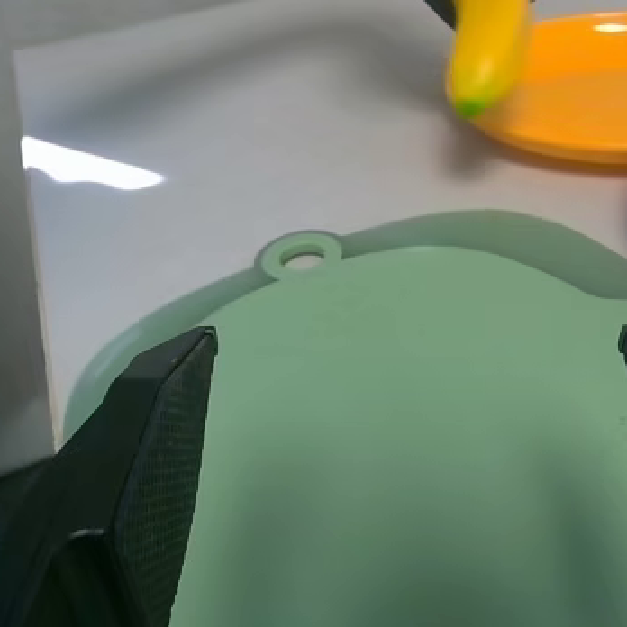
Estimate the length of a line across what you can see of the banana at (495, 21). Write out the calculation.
Real size ≈ 3.7 cm
Edge pixels: (456, 27), (531, 17)
Size in pixels = √((531 - 456)² + (27 - 17)²) = 76 px
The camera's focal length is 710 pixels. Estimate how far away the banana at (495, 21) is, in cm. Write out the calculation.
Depth = focal length × real size / size in pixels = 710 × 3.7 / 76 = 34.6 cm
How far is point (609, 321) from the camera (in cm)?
26.2
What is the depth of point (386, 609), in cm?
18.7
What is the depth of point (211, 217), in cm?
35.8
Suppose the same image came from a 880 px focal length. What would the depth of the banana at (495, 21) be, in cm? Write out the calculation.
Depth = focal length × real size / size in pixels = 880 × 3.7 / 76 = 42.8 cm
